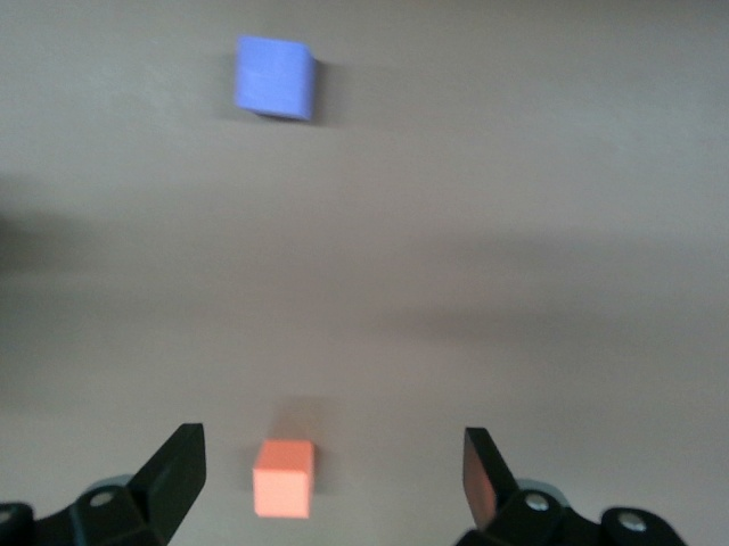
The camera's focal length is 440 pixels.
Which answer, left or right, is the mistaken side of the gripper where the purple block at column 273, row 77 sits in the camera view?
right
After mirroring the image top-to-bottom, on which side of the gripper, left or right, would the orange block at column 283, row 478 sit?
left
